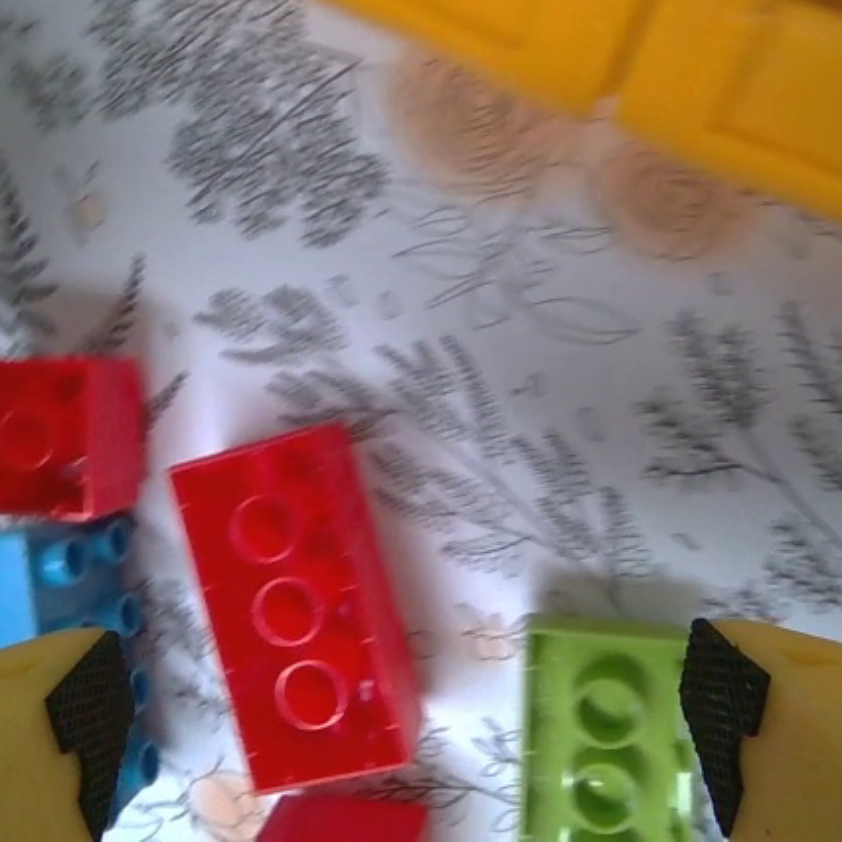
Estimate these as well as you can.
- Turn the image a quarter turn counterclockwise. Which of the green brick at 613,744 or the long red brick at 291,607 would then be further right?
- the green brick
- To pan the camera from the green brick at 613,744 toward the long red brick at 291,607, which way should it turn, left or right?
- left
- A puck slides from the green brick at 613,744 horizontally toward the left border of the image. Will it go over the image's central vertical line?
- yes
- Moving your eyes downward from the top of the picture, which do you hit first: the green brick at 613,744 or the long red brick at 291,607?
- the long red brick
